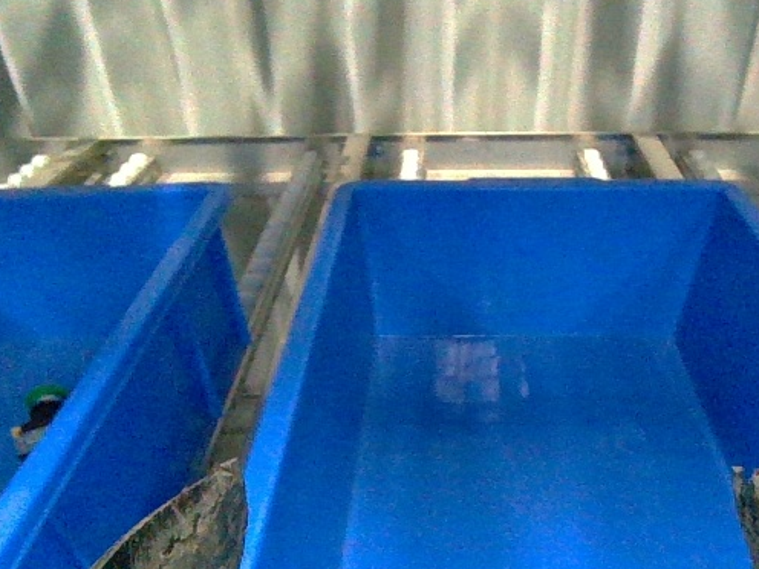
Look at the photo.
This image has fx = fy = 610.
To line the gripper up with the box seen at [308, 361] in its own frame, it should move 9 centimeters left and 13 centimeters down.
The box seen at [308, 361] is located 30 centimeters from the end effector's fingertips.
